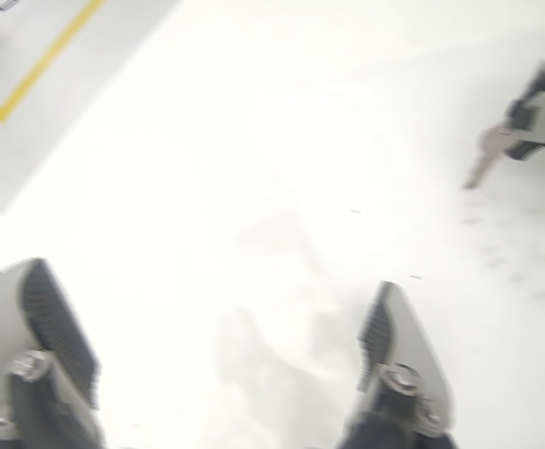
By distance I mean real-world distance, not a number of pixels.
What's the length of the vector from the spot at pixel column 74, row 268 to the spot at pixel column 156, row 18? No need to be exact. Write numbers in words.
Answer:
one hundred fifty centimetres
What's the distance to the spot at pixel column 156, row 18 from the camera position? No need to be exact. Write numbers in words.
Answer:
one hundred forty-two centimetres
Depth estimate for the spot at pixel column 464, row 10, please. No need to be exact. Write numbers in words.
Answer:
twenty-seven centimetres
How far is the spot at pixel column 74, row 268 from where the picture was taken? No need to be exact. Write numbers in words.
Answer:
twenty-seven centimetres
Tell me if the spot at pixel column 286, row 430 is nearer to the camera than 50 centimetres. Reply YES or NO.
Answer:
YES
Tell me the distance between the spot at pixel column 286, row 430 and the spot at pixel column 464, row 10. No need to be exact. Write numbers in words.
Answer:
thirty-four centimetres
